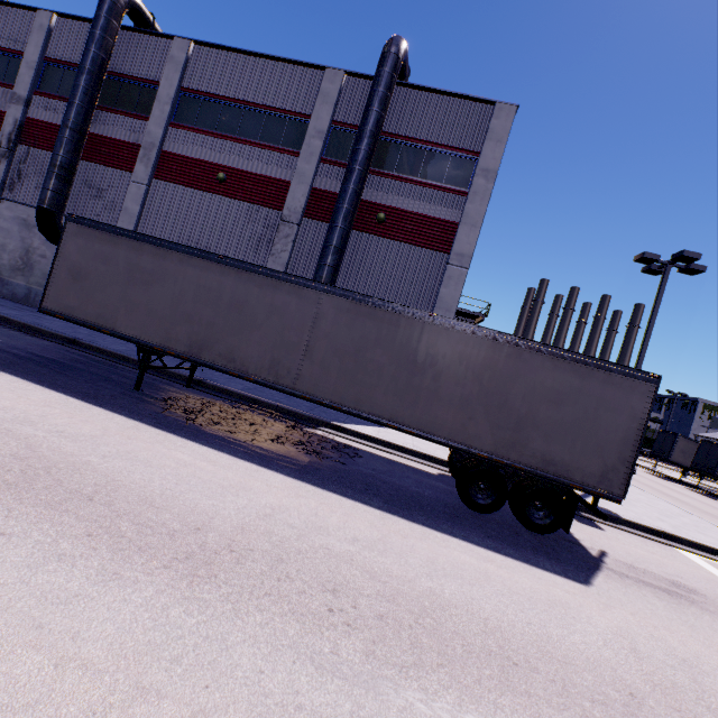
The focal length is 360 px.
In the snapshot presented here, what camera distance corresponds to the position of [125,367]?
470 inches

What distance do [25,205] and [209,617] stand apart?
80.5 ft

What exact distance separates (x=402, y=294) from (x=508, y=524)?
10736 millimetres

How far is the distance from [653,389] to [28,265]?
26240 mm

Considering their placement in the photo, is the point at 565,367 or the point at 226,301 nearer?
the point at 565,367

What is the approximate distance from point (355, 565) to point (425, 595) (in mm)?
910

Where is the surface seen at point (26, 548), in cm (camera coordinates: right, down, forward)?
(-300, 171, 324)

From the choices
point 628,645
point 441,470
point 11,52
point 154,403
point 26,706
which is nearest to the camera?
point 26,706

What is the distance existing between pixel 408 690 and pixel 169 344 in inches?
347

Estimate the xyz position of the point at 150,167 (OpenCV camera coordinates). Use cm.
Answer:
(-1024, -942, 1767)

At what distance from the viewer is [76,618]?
2719 mm

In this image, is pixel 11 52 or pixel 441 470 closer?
pixel 441 470

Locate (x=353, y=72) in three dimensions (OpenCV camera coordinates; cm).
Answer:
(-23, -1326, 1661)

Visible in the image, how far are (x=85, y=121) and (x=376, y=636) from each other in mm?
23074

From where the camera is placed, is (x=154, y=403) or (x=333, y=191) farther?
(x=333, y=191)

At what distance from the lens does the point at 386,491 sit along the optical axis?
7.55 meters

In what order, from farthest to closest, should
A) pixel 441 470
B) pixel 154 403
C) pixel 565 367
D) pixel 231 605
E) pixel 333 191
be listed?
pixel 333 191
pixel 441 470
pixel 154 403
pixel 565 367
pixel 231 605

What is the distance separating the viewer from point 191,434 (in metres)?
7.45

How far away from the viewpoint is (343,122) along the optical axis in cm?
1686

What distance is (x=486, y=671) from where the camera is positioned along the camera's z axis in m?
3.42

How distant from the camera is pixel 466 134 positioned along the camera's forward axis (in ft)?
53.1

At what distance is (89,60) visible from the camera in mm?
16406

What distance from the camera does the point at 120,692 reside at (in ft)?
7.58
